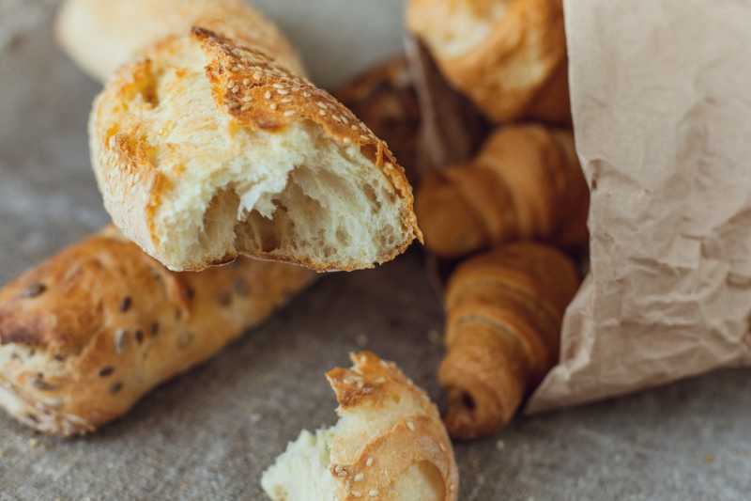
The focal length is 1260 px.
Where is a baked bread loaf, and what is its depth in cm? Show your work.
Pixel: (242, 163)
Edges: (93, 109), (420, 233)
Size in pixels = √((420 - 93)² + (233 - 109)²) = 350 px
True size ≈ 9.8 cm
Depth = focal length · true size / size in pixels = 1260 · 9.8 / 350 = 35.3 cm
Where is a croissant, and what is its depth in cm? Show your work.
Pixel: (502, 333)
Edges: (461, 436), (536, 244)
Size in pixels = √((536 - 461)² + (436 - 244)²) = 206 px
True size ≈ 6.9 cm
Depth = focal length · true size / size in pixels = 1260 · 6.9 / 206 = 42.2 cm
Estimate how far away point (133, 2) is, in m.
0.500
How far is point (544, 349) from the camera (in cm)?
42.2
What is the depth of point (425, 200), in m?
0.477
